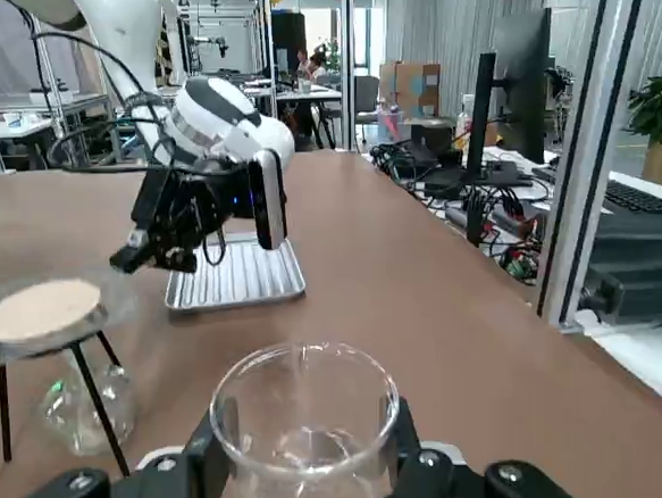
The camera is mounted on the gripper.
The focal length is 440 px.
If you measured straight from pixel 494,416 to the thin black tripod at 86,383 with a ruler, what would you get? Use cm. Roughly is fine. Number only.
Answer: 36
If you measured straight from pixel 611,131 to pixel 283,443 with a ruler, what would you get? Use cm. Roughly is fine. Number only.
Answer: 47
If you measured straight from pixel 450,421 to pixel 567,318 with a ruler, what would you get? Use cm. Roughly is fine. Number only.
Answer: 24
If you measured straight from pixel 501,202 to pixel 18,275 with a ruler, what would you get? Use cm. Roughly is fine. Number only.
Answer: 89
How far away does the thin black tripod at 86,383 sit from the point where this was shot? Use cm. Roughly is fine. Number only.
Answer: 34
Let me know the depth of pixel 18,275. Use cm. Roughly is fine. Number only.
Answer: 72
